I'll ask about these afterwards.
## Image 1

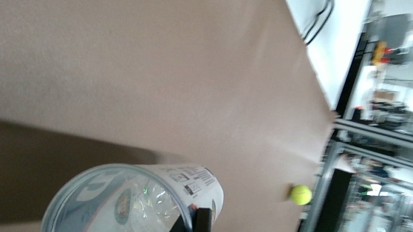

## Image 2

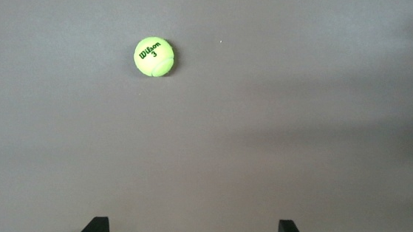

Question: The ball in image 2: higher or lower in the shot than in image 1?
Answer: higher

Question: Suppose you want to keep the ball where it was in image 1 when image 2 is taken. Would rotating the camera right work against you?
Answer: yes

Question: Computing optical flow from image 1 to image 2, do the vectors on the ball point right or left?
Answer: left

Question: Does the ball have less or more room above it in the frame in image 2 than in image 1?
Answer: less

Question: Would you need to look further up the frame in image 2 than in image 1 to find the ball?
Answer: yes

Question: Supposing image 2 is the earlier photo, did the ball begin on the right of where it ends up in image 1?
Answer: no

